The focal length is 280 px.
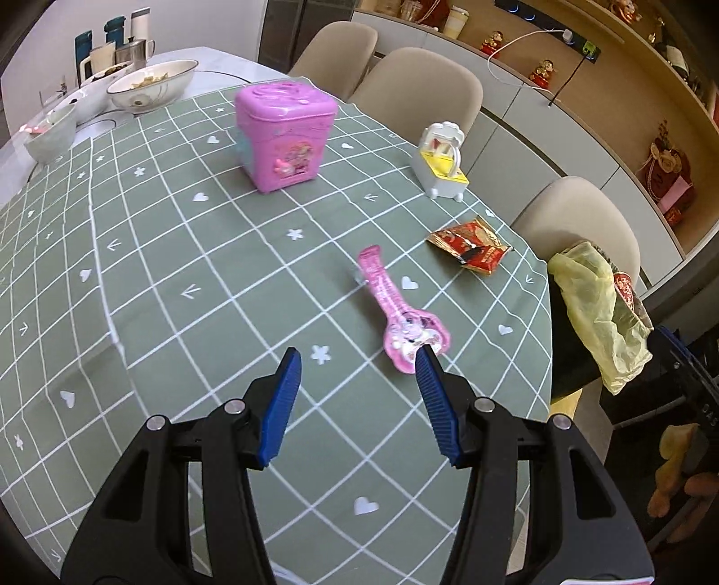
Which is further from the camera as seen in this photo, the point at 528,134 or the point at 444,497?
the point at 528,134

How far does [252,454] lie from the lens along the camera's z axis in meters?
0.061

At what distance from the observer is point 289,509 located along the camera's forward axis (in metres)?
0.124

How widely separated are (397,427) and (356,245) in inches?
6.03

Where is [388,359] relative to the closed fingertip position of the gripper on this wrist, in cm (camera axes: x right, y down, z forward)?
(2.3, 1.8, 6.5)

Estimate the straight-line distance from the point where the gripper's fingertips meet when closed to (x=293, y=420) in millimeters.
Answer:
69

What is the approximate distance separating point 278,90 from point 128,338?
234 millimetres

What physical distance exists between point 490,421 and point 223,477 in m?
0.073

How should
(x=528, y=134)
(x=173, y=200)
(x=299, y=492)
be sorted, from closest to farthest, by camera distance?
(x=299, y=492) < (x=173, y=200) < (x=528, y=134)

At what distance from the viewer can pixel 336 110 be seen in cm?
20.6

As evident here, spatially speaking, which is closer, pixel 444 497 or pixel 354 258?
pixel 444 497

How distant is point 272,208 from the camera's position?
24.0 cm

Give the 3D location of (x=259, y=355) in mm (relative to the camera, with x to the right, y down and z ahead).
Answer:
(-64, 46, 172)

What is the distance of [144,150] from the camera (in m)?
0.242

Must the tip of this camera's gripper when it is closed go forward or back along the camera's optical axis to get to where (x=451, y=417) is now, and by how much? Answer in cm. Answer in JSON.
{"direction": "back", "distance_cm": 5.7}

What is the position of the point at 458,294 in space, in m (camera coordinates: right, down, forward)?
(0.095, 0.007, 0.247)

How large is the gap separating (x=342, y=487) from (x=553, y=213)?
443 mm

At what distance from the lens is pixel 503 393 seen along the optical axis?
0.202m

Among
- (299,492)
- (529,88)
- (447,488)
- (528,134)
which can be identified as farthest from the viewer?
(528,134)

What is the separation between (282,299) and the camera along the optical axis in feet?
0.650

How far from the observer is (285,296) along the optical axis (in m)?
0.200

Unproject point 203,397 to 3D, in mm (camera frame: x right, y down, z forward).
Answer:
(-98, 70, 147)

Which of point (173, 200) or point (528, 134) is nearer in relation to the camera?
point (173, 200)

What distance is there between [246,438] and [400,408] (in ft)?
0.440

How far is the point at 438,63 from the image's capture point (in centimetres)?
63.2

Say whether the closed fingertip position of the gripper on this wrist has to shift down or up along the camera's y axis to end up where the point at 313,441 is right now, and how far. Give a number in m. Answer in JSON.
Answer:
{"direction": "down", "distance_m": 0.062}

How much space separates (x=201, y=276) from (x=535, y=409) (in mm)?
314
